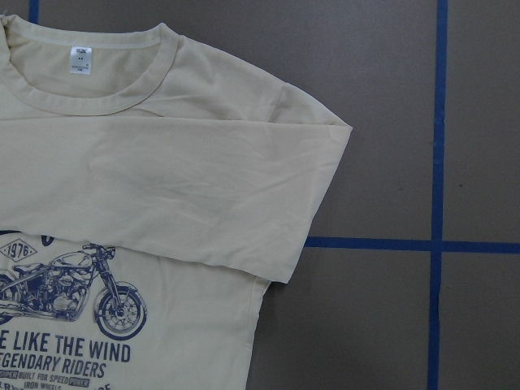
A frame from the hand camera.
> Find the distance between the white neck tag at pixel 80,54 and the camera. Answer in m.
0.367 m
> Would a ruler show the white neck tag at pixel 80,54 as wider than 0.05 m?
No
